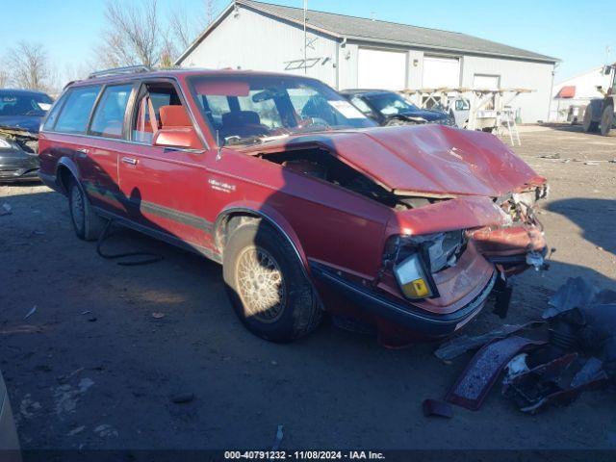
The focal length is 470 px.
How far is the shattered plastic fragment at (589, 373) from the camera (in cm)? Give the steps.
Edges: (569, 385), (605, 371)
True size ≈ 21.3 cm
Apparent size = √((605 - 569)² + (385 - 371)²) = 39 px
Depth = focal length × true size / apparent size = 470 × 21.3 / 39 = 256.7 cm
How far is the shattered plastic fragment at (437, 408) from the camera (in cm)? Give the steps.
Edges: (422, 407), (452, 410)
True size ≈ 16.5 cm
Apparent size = √((452 - 422)² + (410 - 407)²) = 30 px
Depth = focal length × true size / apparent size = 470 × 16.5 / 30 = 258.5 cm
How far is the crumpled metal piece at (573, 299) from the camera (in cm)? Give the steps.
Edges: (544, 310), (598, 291)
True size ≈ 39.4 cm
Apparent size = √((598 - 544)² + (310 - 291)²) = 57 px
Depth = focal length × true size / apparent size = 470 × 39.4 / 57 = 324.9 cm
